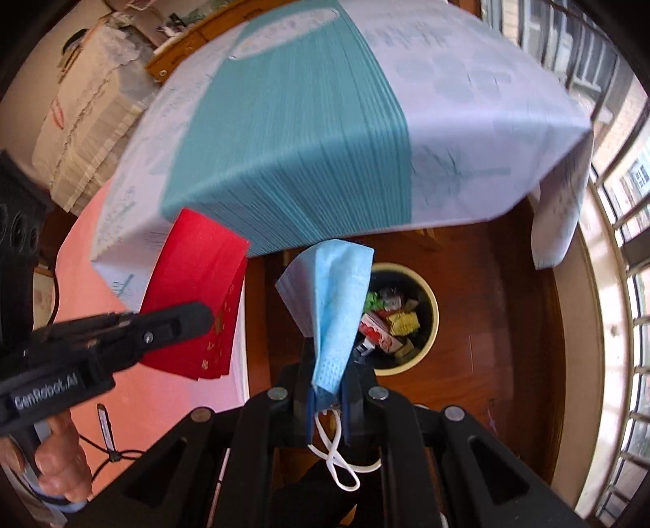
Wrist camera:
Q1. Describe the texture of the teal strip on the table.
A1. Ribbed, with many fine parallel lines.

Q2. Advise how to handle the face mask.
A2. Hold it lightly by the ear loops and avoid touching the inner surface.

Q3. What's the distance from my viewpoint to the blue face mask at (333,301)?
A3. 108 millimetres.

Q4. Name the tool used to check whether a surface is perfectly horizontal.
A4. A spirit level.

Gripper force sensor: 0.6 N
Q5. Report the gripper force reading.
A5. 0.6 N

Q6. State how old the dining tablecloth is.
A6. Can't tell from the photo.

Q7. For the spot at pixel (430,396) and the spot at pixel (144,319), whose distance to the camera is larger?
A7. The spot at pixel (430,396).

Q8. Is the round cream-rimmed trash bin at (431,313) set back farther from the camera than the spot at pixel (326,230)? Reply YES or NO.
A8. YES.

